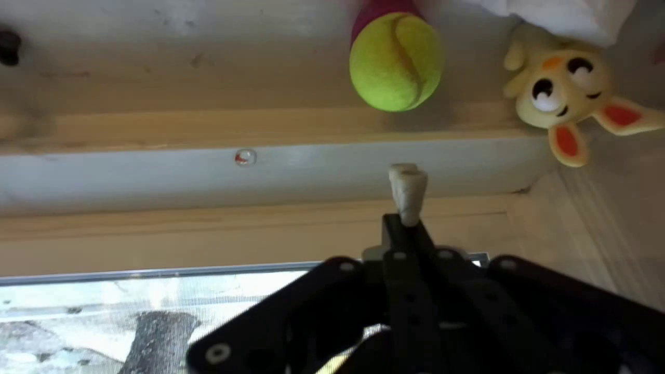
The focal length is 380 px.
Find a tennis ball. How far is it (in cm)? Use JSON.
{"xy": [396, 63], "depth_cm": 23.9}
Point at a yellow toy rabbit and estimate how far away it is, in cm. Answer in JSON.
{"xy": [563, 87], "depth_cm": 25.3}
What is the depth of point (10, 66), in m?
0.290
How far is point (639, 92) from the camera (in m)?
0.374
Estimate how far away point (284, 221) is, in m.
0.340
